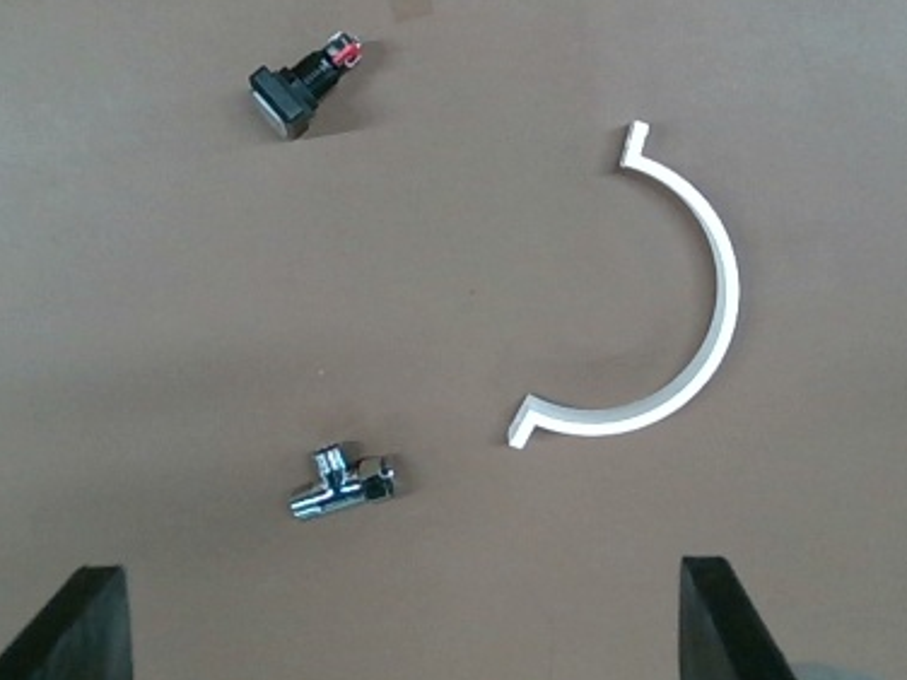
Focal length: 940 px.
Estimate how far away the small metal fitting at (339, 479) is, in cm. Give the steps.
True span ≈ 3.6 cm
Opposite edges: (331, 448), (347, 508)
Span in pixels = √((347 - 331)² + (508 - 448)²) = 62 px
Distance = focal length × true span / span in pixels = 940 × 3.6 / 62 = 54.6 cm
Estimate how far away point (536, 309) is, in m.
0.538
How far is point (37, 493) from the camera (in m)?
0.558
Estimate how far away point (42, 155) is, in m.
0.545
